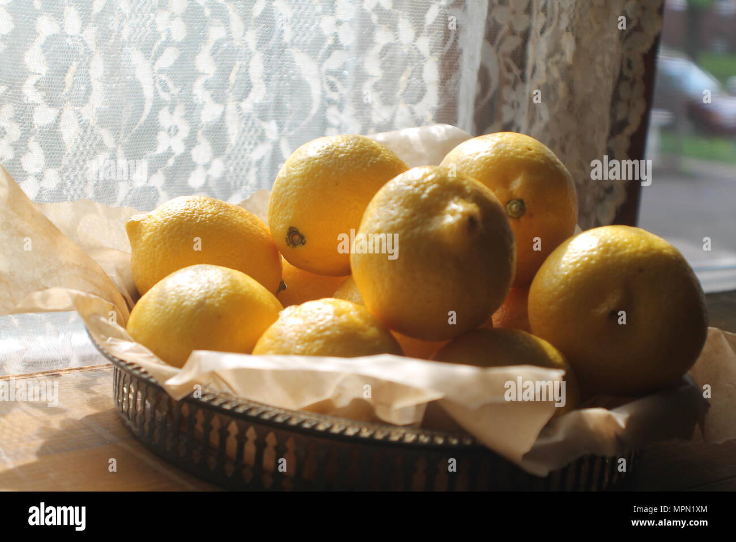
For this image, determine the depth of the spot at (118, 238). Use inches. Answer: 22.5
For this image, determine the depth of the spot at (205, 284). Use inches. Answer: 17.6
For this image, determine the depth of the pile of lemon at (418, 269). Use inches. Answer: 16.3
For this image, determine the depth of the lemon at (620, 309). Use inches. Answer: 16.6
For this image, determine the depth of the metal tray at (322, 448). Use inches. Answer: 15.4
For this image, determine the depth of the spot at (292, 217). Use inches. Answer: 19.3
